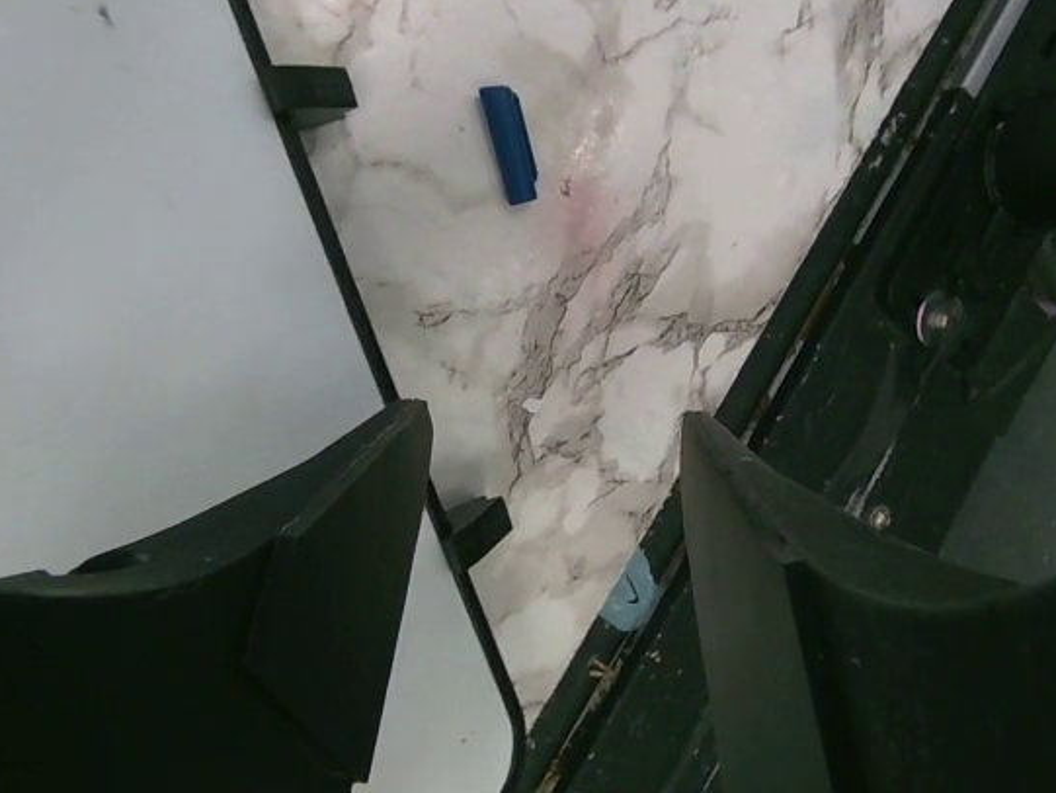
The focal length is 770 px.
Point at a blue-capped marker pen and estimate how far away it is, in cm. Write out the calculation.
Location: (502, 108)
Opposite edges: (496, 87), (527, 202)
Span in the image = sqrt((527 - 496)^2 + (202 - 87)^2) = 119 px
Actual span ≈ 4.1 cm
Depth = focal length * actual span / span in the image = 770 * 4.1 / 119 = 26.5 cm
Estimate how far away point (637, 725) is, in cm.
32.1
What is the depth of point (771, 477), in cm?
10.6
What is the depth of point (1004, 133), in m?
0.350
